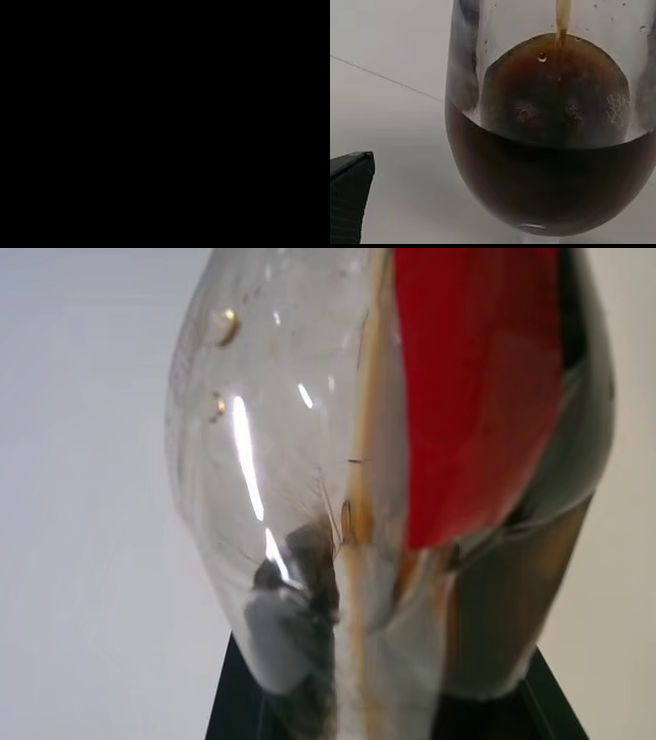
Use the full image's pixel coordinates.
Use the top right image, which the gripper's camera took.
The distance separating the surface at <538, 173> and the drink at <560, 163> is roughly 0.7 centimetres.
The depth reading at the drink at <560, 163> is 13.5 centimetres.
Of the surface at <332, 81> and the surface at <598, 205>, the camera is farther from the surface at <332, 81>.
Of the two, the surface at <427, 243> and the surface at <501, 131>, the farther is the surface at <427, 243>.
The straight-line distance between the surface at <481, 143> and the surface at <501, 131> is 0.9 centimetres.
